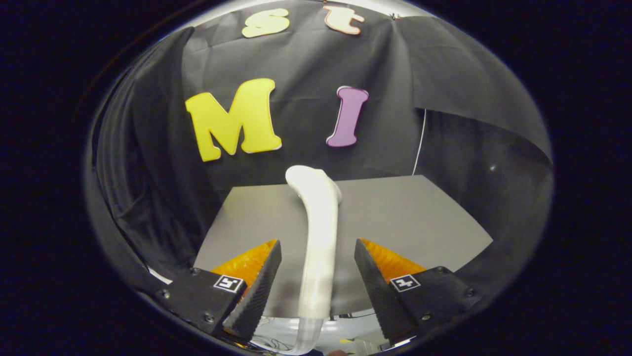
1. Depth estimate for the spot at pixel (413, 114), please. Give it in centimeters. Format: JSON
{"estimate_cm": 60.4}
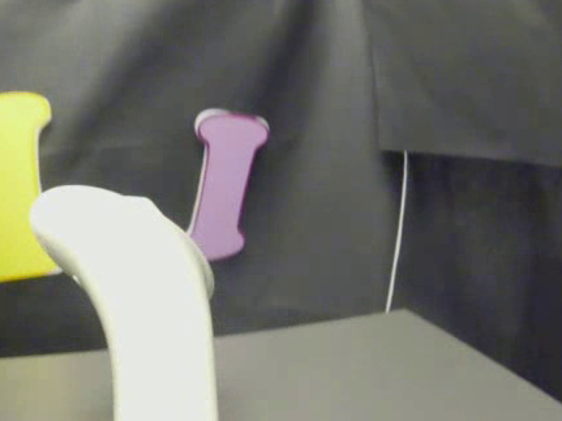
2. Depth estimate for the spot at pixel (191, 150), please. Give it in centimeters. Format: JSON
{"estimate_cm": 70.8}
